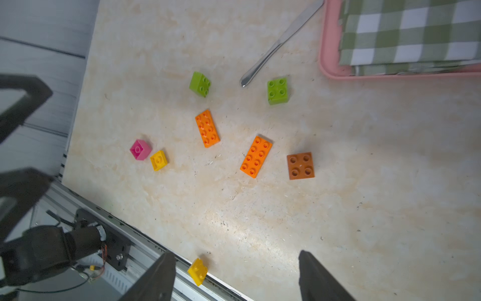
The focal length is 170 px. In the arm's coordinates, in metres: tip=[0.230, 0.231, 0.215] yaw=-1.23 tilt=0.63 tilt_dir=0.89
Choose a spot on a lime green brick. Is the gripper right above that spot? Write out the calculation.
Lime green brick: pixel (199, 85)
Where the gripper would land: (281, 199)
Gap right in the image ≈ -0.143 m
Gap up in the image ≈ 0.192 m
Image right, in the arm's axes = (cos(yaw), sin(yaw)) = (cos(-1.23), sin(-1.23)) = (0.334, -0.942)
Image up, in the arm's axes = (-sin(yaw), cos(yaw)) = (0.942, 0.334)
Move = gap right * image right + gap up * image up = -0.143 * (0.334, -0.942) + 0.192 * (0.942, 0.334) = (0.133, 0.199) m
Target = tip + move = (0.230, 0.231) + (0.133, 0.199) = (0.363, 0.430) m
Length of the move = sqrt(0.133^2 + 0.199^2) = 0.239 m
Lined up (within 0.02 m)? 0.239 >= 0.02, so no
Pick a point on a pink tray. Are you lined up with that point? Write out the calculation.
Pink tray: pixel (334, 71)
Where the gripper would land: (281, 199)
Gap right in the image ≈ 0.083 m
Gap up in the image ≈ 0.189 m
Image right, in the arm's axes = (cos(yaw), sin(yaw)) = (cos(-1.23), sin(-1.23)) = (0.334, -0.942)
Image up, in the arm's axes = (-sin(yaw), cos(yaw)) = (0.942, 0.334)
Move = gap right * image right + gap up * image up = 0.083 * (0.334, -0.942) + 0.189 * (0.942, 0.334) = (0.206, -0.015) m
Target = tip + move = (0.230, 0.231) + (0.206, -0.015) = (0.436, 0.216) m
Length of the move = sqrt(0.206^2 + (-0.015)^2) = 0.207 m
Lined up (within 0.02 m)? 0.207 >= 0.02, so no
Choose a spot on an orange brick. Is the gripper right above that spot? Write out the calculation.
Orange brick: pixel (261, 146)
Where the gripper would land: (281, 199)
Gap right in the image ≈ -0.030 m
Gap up in the image ≈ 0.083 m
Image right, in the arm's axes = (cos(yaw), sin(yaw)) = (cos(-1.23), sin(-1.23)) = (0.334, -0.942)
Image up, in the arm's axes = (-sin(yaw), cos(yaw)) = (0.942, 0.334)
Move = gap right * image right + gap up * image up = -0.030 * (0.334, -0.942) + 0.083 * (0.942, 0.334) = (0.068, 0.056) m
Target = tip + move = (0.230, 0.231) + (0.068, 0.056) = (0.298, 0.287) m
Length of the move = sqrt(0.068^2 + 0.056^2) = 0.088 m
Lined up (within 0.02 m)? 0.088 >= 0.02, so no
